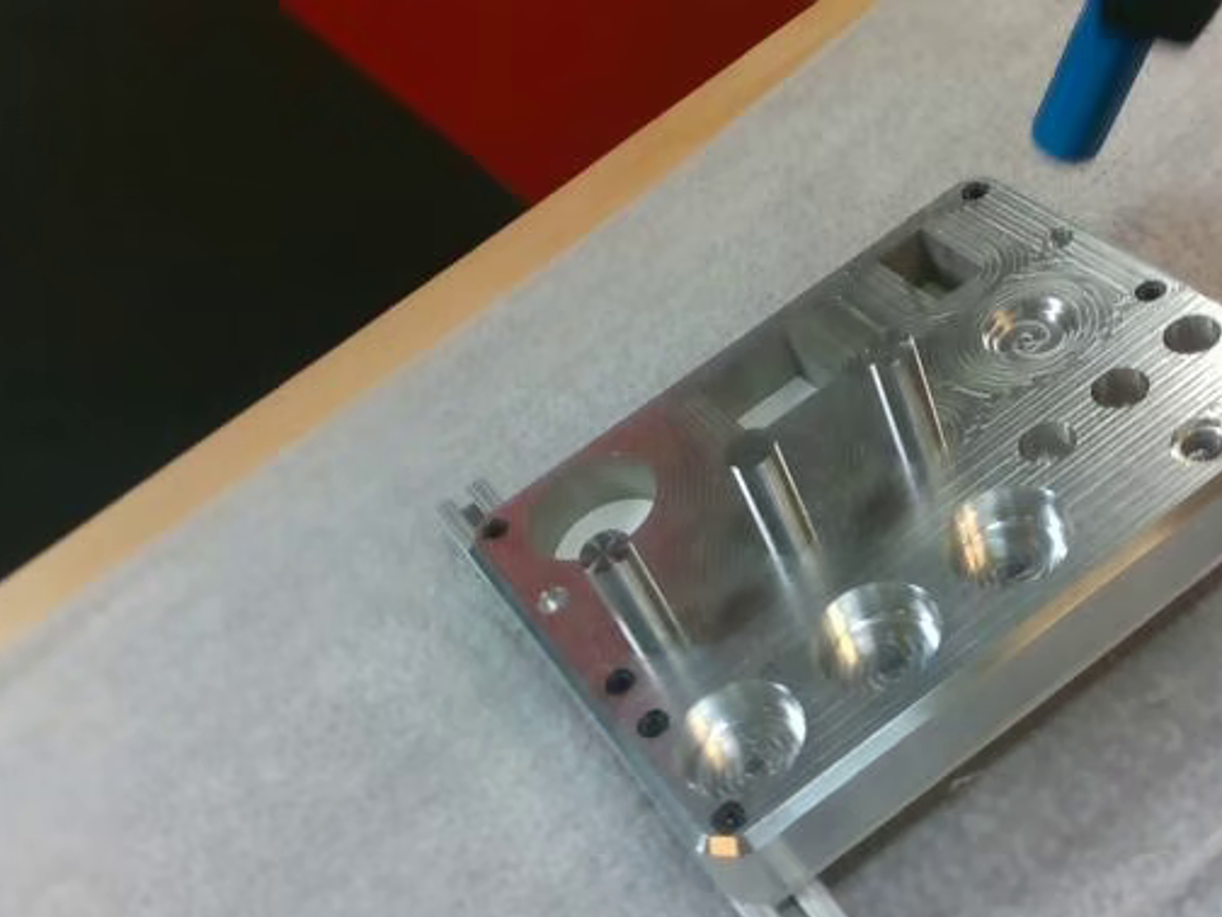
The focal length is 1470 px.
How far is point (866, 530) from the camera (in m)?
0.467
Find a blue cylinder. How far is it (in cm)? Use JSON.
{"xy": [1101, 59], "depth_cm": 31.9}
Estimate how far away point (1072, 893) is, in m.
0.432
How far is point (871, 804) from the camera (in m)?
0.431
